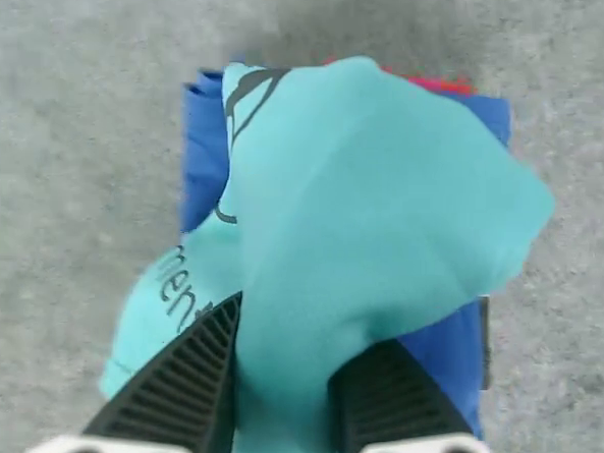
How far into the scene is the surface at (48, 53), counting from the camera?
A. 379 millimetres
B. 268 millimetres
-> B. 268 millimetres
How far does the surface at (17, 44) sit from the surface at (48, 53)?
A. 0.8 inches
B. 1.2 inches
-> A. 0.8 inches
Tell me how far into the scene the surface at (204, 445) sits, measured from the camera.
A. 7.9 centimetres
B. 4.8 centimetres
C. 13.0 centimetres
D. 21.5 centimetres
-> A. 7.9 centimetres
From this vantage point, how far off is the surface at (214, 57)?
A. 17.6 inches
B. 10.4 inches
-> B. 10.4 inches
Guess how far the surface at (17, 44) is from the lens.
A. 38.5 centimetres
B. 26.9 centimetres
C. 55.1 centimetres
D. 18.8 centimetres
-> B. 26.9 centimetres
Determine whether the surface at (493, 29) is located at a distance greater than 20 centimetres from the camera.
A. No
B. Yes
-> B. Yes
